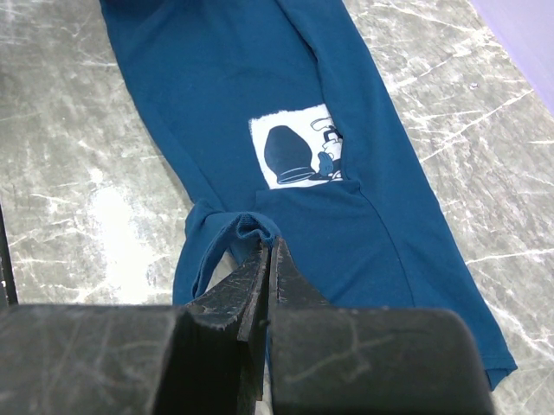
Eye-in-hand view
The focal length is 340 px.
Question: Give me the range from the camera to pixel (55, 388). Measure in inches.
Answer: 1.2 in

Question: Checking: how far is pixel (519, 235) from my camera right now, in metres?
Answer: 0.415 m

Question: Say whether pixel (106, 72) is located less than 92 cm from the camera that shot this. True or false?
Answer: true

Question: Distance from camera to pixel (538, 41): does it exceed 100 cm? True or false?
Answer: false

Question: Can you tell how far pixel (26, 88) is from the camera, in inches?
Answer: 16.0 in

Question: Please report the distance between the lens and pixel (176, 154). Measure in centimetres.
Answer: 39.6 cm

